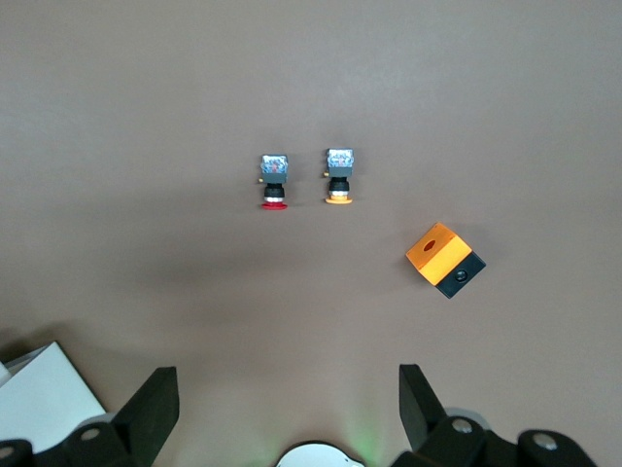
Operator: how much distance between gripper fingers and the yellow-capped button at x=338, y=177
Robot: 39.6 centimetres
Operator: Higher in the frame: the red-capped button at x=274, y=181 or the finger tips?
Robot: the red-capped button at x=274, y=181
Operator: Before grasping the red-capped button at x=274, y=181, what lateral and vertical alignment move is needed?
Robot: left 3.9 centimetres / up 9.2 centimetres
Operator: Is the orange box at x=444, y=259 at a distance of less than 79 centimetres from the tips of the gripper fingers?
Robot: yes
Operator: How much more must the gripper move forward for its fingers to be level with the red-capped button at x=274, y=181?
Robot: 37.2 centimetres
